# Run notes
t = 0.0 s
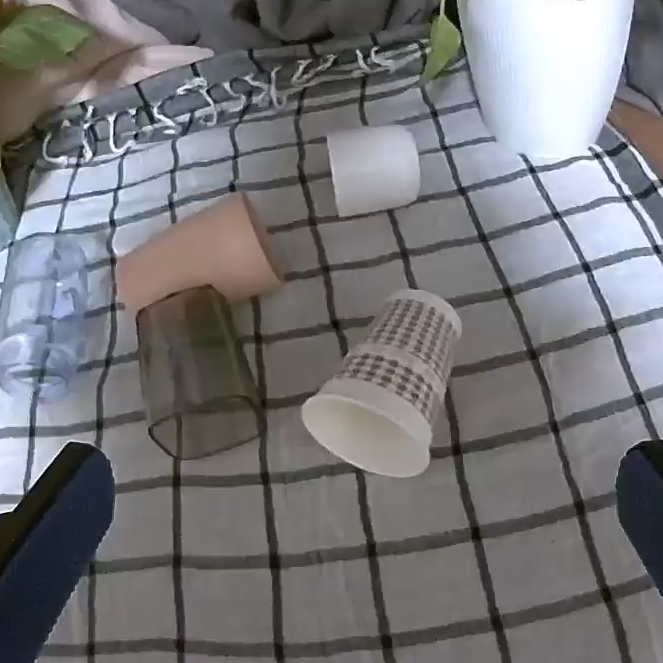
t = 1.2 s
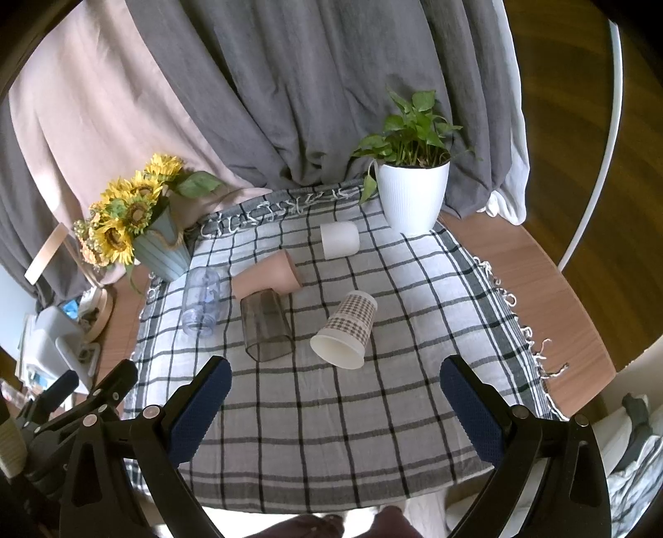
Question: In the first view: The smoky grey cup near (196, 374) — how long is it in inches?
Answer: 4.2 in

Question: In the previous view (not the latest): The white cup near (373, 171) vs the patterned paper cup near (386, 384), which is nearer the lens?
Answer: The patterned paper cup

